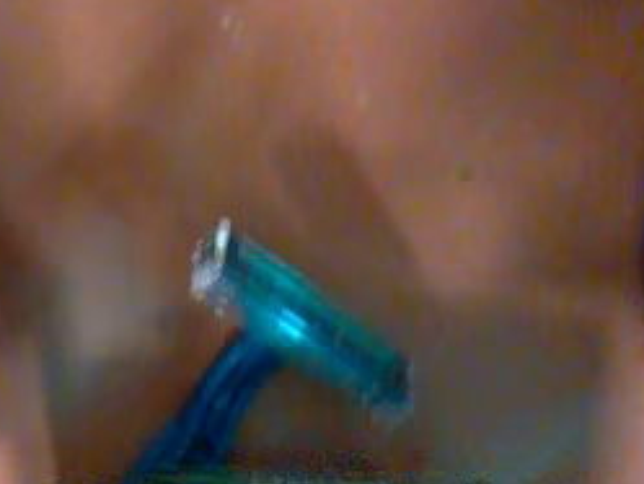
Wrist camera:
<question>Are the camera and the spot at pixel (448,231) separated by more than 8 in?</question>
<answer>No.</answer>
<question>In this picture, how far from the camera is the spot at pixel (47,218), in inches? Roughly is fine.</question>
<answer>About 6 in.</answer>
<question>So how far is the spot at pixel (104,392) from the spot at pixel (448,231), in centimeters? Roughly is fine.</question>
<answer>About 6 cm.</answer>
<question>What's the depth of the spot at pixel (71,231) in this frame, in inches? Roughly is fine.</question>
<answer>About 6 in.</answer>
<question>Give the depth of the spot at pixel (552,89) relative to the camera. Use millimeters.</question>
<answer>About 155 mm.</answer>
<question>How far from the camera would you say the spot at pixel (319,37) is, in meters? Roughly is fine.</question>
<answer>About 0.15 m.</answer>
